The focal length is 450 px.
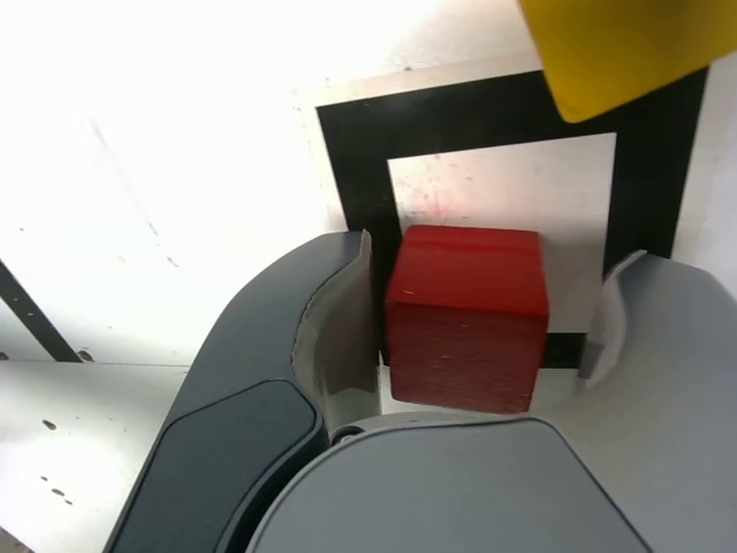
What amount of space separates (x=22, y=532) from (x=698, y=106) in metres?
0.648

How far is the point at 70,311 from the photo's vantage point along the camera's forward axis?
216 millimetres

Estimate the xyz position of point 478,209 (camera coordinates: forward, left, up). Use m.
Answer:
(0.138, -0.035, 0.021)

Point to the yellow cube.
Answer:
[628, 47]

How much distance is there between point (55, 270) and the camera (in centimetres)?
20.0

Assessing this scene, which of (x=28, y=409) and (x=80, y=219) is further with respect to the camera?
(x=28, y=409)

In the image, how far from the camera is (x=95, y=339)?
0.226 metres

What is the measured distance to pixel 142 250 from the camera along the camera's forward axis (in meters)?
0.181

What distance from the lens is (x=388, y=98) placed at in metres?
0.124

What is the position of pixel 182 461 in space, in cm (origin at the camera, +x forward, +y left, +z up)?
(6.4, 2.6, -2.7)

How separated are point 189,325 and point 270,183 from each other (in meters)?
0.089

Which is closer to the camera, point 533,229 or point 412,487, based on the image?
point 412,487

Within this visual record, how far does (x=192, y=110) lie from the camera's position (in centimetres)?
13.9

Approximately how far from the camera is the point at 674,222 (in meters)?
0.127

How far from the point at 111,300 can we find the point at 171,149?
92 millimetres

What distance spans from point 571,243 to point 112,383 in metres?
0.241

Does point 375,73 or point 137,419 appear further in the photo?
point 137,419

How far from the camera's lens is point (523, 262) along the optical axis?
0.123 metres
